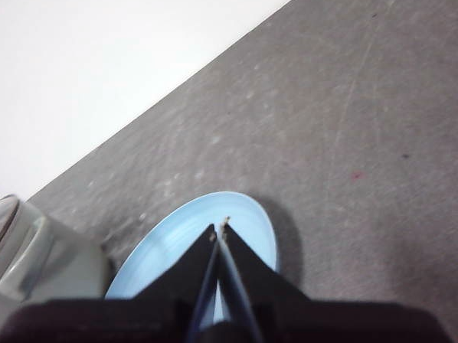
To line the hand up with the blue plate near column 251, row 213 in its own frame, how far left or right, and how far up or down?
right: 2.9 cm, down: 7.7 cm
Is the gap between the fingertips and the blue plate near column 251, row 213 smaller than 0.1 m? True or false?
false
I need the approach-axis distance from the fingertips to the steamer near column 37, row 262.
12.3 cm
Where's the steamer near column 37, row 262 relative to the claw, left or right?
left
